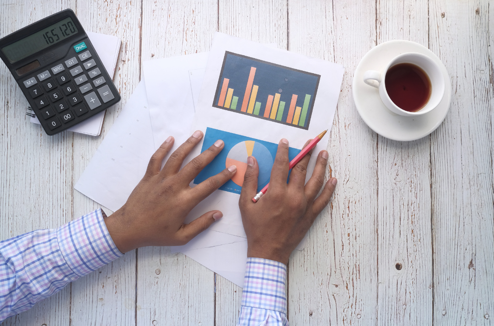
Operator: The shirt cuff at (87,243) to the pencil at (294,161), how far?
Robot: About 34.1 cm, straight-line.
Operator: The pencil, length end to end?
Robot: It's 15.9 cm long.
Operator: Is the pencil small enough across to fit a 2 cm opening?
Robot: Yes.
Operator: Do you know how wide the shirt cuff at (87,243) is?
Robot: Just about 7.8 cm.
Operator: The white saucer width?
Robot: About 15.4 cm across.
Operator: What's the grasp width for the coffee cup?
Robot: 9.1 cm
